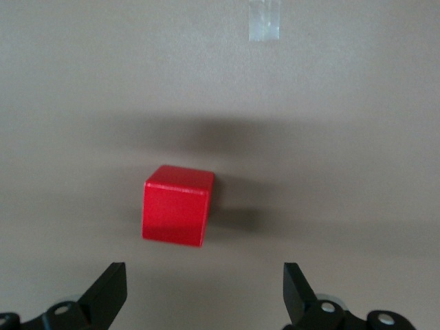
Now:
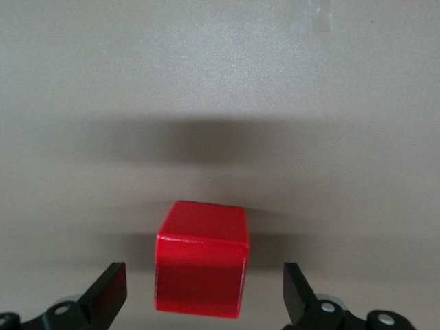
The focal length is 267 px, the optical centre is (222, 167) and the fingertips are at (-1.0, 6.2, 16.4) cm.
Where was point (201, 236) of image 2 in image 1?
[177, 185]
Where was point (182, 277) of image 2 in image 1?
[162, 214]
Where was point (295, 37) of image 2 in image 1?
[252, 44]
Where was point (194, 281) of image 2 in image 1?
[170, 217]
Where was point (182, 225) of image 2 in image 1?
[164, 178]
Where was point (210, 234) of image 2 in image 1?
[183, 184]
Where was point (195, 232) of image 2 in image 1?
[173, 183]
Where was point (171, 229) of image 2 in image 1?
[156, 180]
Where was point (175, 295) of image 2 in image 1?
[156, 227]
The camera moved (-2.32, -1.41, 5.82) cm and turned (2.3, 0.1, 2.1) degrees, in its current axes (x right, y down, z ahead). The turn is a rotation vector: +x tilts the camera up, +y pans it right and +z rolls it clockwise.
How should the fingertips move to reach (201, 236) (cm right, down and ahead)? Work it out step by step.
Same point in image 1: (177, 185)
Lens distortion: small
Without the rotation = (177, 185) rotated by (-2.3, -0.1, -2.1) degrees = (177, 197)
Shift in y = 197 - 236 = -39 px
Pixels from centre = 197 - 167 = 30 px
Depth = (focal length * move down - pixels from centre * move ahead) / shift = (267 * (-1.41) - 30 * 5.82) / (-39) = (-376.47 - 174.6) / (-39) = -551.07 / (-39) = 14.1 cm
Right of the camera = (x - centre x) * depth / focal length = (201 - 222) * 14.1 / 267 = -1.1 cm
Down from the camera = (y - centre y) * depth / focal length = (236 - 167) * 14.1 / 267 = 3.6 cm
Offset = (right, down, depth) - fingertips = (-1.1, 3.6, 14.1) - (-1.0, 6.2, 16.4) = (-0.1, -2.6, -2.3) cm
Would the fingertips close on that exact spot? no
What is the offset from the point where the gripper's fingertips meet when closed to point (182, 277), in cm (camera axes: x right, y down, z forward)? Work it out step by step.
Same point in image 1: (162, 214)
Lens distortion: small
Without the rotation = (162, 214) rotated by (-2.3, -0.1, -2.1) degrees = (163, 227)
Shift in y = 227 - 277 = -50 px
Pixels from centre = 227 - 167 = 60 px
Depth = (focal length * move down - pixels from centre * move ahead) / shift = (267 * (-1.41) - 60 * 5.82) / (-50) = (-376.47 - 349.2) / (-50) = -725.67 / (-50) = 14.5 cm
Right of the camera = (x - centre x) * depth / focal length = (182 - 222) * 14.5 / 267 = -2.2 cm
Down from the camera = (y - centre y) * depth / focal length = (277 - 167) * 14.5 / 267 = 6.0 cm
Offset = (right, down, depth) - fingertips = (-2.2, 6.0, 14.5) - (-1.0, 6.2, 16.4) = (-1.2, -0.2, -1.9) cm
Would the fingertips close on that exact spot? yes
